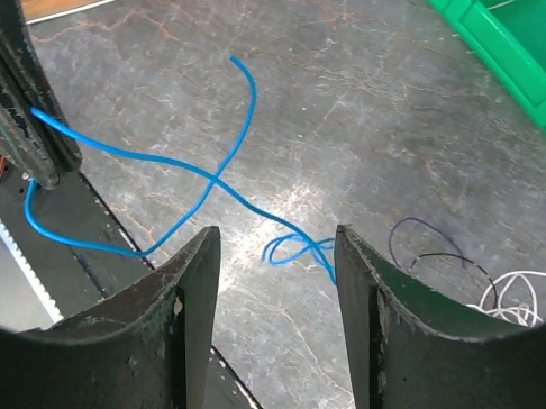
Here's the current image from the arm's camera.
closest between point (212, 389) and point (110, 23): Point (212, 389)
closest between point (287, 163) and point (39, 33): Point (287, 163)
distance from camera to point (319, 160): 40.0 centimetres
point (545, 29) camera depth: 33.8 centimetres
